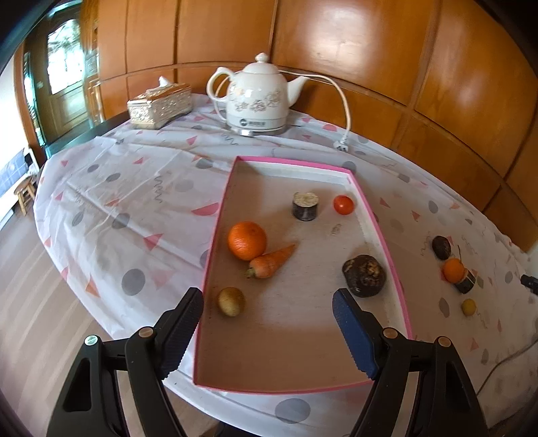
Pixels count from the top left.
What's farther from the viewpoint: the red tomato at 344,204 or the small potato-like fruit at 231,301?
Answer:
The red tomato.
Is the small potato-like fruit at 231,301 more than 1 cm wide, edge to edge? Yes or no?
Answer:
Yes.
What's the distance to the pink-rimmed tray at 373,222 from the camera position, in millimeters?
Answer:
238 mm.
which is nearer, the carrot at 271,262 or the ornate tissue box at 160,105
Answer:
The carrot.
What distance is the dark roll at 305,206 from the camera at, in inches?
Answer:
9.7 in.
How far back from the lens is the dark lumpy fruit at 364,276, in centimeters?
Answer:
18.8 cm.
